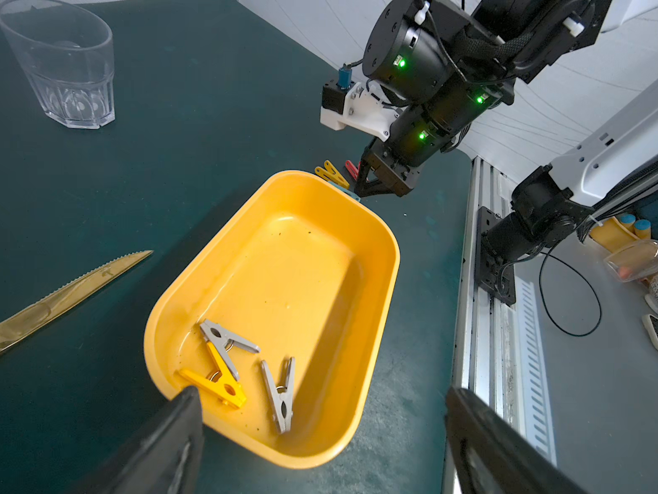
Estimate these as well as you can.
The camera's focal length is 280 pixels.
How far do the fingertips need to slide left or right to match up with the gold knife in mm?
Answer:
left by 217 mm
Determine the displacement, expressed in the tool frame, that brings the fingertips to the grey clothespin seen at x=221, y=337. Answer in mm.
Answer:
left by 93 mm, down by 89 mm, forward by 122 mm
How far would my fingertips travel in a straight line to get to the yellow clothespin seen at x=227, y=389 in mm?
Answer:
171 mm
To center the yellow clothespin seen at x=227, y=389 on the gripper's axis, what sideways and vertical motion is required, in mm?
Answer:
left by 83 mm, down by 116 mm
